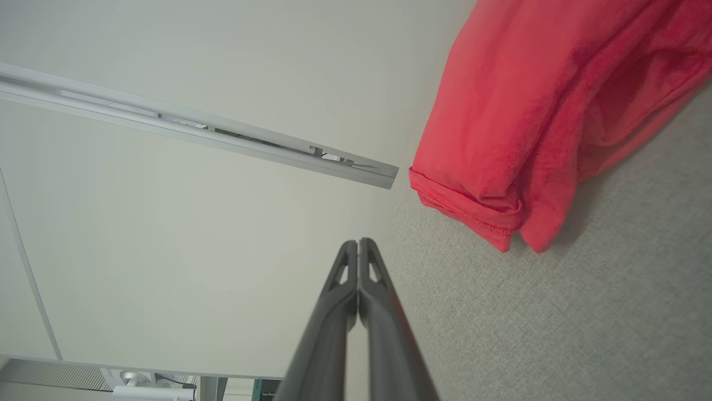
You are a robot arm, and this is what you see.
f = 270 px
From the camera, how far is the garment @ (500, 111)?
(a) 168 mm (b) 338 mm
(a) 168 mm
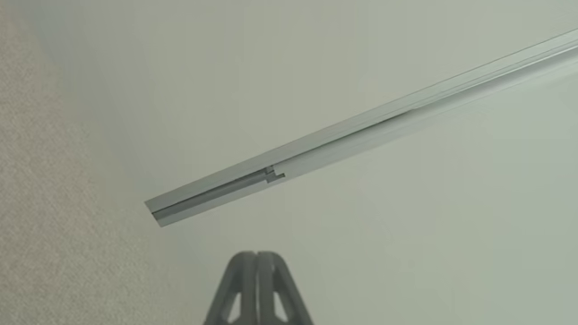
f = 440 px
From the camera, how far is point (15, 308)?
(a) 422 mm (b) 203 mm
(b) 203 mm
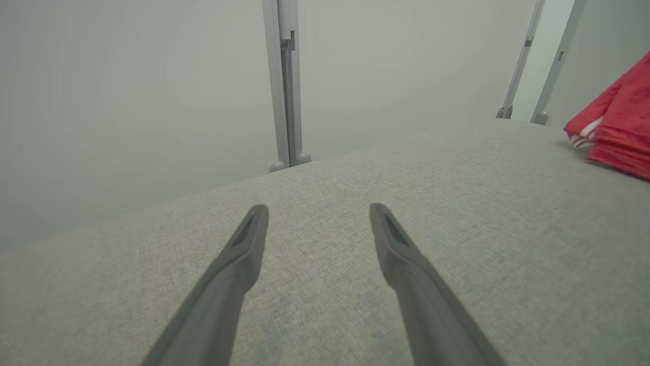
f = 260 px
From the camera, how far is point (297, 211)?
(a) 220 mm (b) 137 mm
(a) 220 mm
